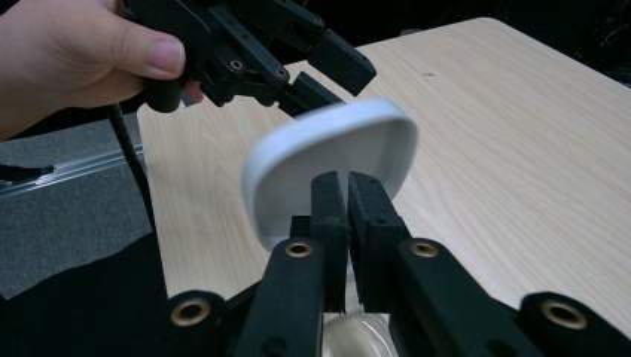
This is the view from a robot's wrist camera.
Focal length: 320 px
What depth does the camera see the spot at pixel <191, 195> at? Answer in a sentence.
=> Relative to the camera, the spot at pixel <191, 195> sits at a depth of 315 millimetres.
How far from the camera would you say the spot at pixel <587, 295> is? Answer in a sentence.
=> The camera is separated from the spot at pixel <587, 295> by 249 millimetres.
What's the straight distance from the spot at pixel <191, 195> over to the spot at pixel <192, 70>? Answer in a sentence.
=> In the real scene, the spot at pixel <191, 195> and the spot at pixel <192, 70> are separated by 186 millimetres, point to point.
Which is closer: the spot at pixel <411, 208>, the spot at pixel <302, 46>? Answer in a sentence.
=> The spot at pixel <411, 208> and the spot at pixel <302, 46> differ in depth, and the closer of them is the spot at pixel <302, 46>.
Measure how far the spot at pixel <587, 295> and the spot at pixel <302, 46> are from each other. Answer in a sentence.
=> The estimated distance from the spot at pixel <302, 46> to the spot at pixel <587, 295> is 282 millimetres.
What depth would a depth sensor at the camera report for the spot at pixel <192, 70>? Answer in a sentence.
=> In camera coordinates, the spot at pixel <192, 70> has a depth of 153 millimetres.
Estimate how far from the lens the spot at pixel <97, 158> is. Answer in a sentence.
=> Measured from the camera, the spot at pixel <97, 158> is 1167 millimetres away.
Report the depth value at the spot at pixel <95, 125>. Answer in a sentence.
=> In camera coordinates, the spot at pixel <95, 125> has a depth of 1282 millimetres.
